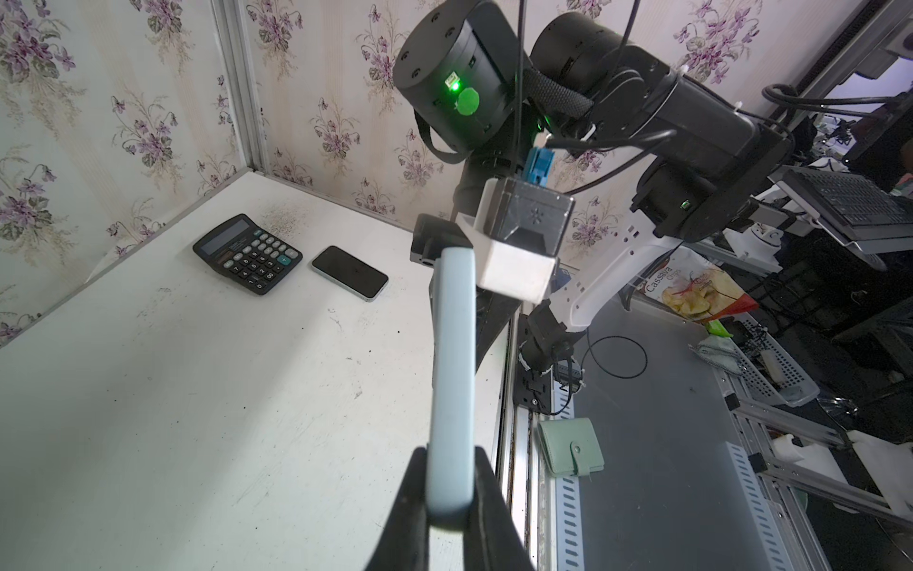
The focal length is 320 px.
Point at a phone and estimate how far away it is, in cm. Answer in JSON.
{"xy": [334, 262], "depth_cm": 66.4}
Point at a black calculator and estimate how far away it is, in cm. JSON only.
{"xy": [242, 252], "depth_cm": 60.6}
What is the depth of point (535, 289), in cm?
13.8
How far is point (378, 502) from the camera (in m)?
0.435
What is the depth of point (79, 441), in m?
0.397
